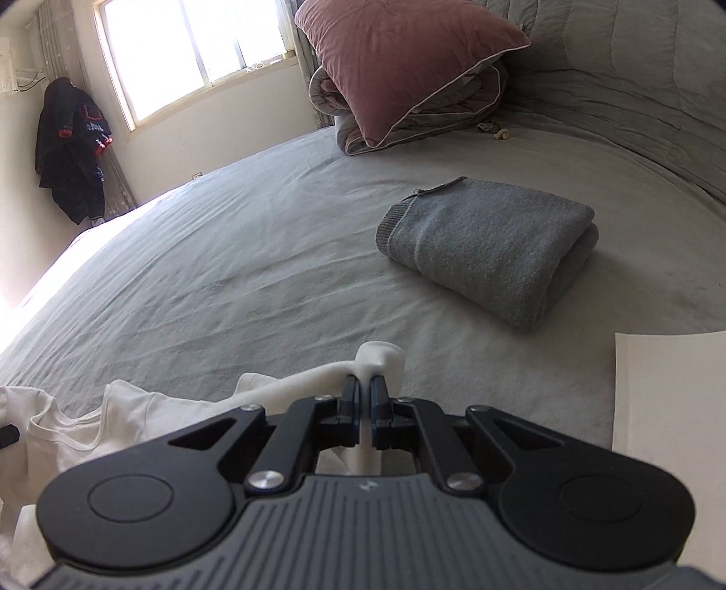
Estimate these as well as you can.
the folded grey sweater at (490, 245) or the pink pillow at (399, 54) farther away:
the pink pillow
estimated depth of the spot at pixel (613, 165):
393 mm
nearest to cam (the spot at pixel (213, 151)|the spot at pixel (490, 42)):
the spot at pixel (490, 42)
nearer the camera, the spot at pixel (405, 44) or the spot at pixel (125, 146):
the spot at pixel (405, 44)
depth reading for the spot at pixel (164, 302):
440 mm
the spot at pixel (290, 88) depth estimate:
1967 mm
